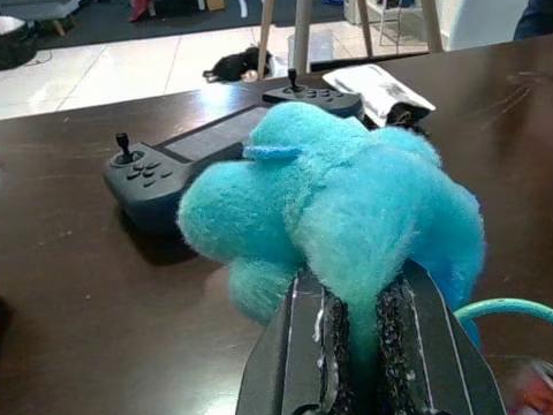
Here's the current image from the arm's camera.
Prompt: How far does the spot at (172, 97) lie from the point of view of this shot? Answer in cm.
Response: about 53.0 centimetres

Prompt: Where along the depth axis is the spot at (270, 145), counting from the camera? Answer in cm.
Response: about 11.8 centimetres

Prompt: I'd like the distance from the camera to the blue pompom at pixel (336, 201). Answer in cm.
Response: about 9.0 centimetres

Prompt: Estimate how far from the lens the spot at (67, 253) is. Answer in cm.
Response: about 32.3 centimetres

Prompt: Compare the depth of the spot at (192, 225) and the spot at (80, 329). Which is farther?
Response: the spot at (80, 329)

